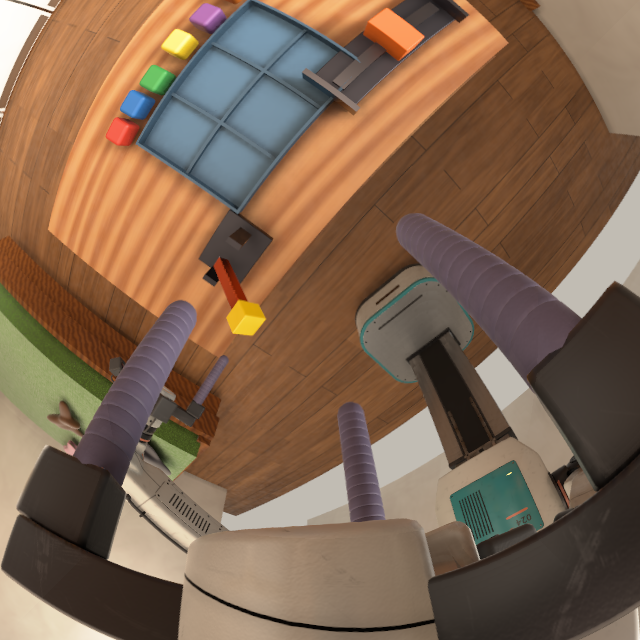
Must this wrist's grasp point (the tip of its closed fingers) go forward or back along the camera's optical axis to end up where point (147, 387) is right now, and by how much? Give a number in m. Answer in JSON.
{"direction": "back", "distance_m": 0.062}

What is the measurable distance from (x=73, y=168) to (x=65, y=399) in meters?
1.506

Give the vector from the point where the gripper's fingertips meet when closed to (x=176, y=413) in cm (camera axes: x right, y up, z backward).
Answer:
(-22.4, -14.6, -24.3)

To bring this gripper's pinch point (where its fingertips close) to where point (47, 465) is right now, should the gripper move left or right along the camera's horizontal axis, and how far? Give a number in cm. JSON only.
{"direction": "left", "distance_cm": 6.9}

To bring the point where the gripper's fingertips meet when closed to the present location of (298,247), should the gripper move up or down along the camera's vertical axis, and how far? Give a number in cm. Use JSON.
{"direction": "up", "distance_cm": 14.0}

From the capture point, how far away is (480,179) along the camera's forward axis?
110.6 centimetres

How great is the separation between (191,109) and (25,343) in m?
1.644

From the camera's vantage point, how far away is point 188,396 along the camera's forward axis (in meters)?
1.561

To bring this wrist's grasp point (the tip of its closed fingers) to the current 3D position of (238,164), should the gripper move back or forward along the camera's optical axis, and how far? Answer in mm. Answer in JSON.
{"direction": "forward", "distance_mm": 284}

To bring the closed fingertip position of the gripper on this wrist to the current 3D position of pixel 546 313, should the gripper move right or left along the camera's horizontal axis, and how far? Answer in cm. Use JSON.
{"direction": "right", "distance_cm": 4.3}

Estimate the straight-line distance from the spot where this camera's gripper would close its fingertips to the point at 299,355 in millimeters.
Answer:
1492

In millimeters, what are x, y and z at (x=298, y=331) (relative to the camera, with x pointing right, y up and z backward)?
(-119, -63, -1531)

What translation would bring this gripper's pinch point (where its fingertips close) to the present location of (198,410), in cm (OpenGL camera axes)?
(-19.3, -14.4, -26.4)

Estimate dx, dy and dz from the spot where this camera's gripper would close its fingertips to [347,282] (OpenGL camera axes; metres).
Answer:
(0.142, 0.192, -1.249)

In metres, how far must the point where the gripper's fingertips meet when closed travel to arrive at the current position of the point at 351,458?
0.073

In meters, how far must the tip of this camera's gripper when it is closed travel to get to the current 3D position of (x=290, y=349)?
1.470

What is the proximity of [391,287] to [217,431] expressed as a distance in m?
1.716

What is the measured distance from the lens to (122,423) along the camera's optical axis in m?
0.063

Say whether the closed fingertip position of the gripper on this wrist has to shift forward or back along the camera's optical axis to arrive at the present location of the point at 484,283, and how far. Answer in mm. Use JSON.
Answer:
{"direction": "back", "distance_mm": 87}

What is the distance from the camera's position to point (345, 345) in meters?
1.583
